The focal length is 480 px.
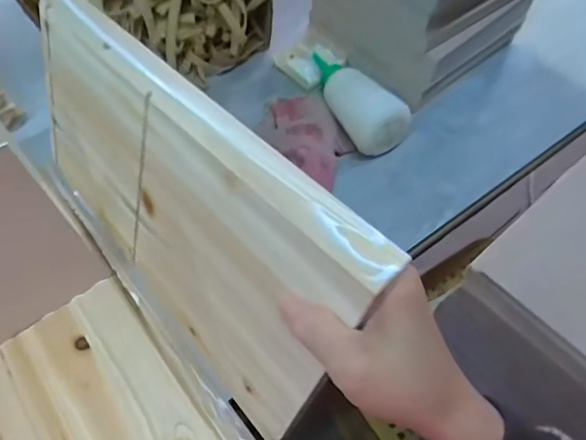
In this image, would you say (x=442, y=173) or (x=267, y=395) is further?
(x=442, y=173)

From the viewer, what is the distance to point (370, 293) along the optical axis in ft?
0.79

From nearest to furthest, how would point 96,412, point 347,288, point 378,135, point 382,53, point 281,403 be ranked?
point 347,288 < point 281,403 < point 96,412 < point 378,135 < point 382,53

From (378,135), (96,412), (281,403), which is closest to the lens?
(281,403)

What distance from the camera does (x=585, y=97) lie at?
60.0cm

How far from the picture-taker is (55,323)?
0.43m

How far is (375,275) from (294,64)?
0.45m

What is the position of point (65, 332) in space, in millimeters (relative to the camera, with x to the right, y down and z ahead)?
(-204, 101, 425)

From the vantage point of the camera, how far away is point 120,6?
54.3 centimetres

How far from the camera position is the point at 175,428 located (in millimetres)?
385

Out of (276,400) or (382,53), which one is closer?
(276,400)

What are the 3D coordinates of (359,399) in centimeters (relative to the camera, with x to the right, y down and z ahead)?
(3.4, 9.3, 25.3)

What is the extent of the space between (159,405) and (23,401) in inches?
4.57

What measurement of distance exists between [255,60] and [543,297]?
463 millimetres

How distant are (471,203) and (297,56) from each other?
28.7 cm

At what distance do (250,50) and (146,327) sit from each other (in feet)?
1.28

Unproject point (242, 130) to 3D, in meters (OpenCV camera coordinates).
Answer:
(-0.030, -0.054, 0.293)

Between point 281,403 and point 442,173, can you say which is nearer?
point 281,403

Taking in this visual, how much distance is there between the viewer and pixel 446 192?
523mm

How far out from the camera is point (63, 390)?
40.1 centimetres

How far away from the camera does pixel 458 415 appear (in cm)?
26.4

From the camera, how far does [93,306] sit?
43.6cm

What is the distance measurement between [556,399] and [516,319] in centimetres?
9.3
